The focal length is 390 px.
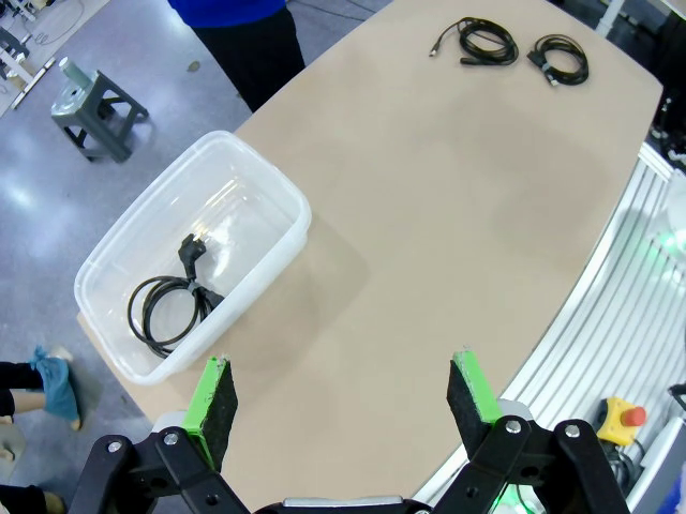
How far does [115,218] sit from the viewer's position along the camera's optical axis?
1670 mm

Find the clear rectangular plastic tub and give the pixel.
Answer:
[295,209]

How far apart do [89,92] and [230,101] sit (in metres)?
0.712

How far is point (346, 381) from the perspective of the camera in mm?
523

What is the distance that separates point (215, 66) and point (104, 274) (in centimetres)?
175.6

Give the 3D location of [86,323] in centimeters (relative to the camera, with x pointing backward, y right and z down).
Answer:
(-58.5, -45.7, 10.6)

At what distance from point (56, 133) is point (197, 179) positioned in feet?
7.150

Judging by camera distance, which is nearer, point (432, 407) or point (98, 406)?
point (432, 407)

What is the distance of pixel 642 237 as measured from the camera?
0.676m

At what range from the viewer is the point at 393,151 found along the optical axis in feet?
1.994

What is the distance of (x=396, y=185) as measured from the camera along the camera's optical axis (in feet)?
1.941

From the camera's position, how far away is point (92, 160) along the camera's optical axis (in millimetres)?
1780

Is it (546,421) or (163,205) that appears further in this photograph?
(546,421)

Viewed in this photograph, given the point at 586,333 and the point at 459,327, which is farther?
the point at 586,333

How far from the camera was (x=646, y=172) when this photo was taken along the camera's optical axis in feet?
2.357

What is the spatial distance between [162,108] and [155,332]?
5.619ft

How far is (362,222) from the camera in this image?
1.905 feet

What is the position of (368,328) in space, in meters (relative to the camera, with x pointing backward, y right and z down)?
(-0.540, 0.037, 0.089)
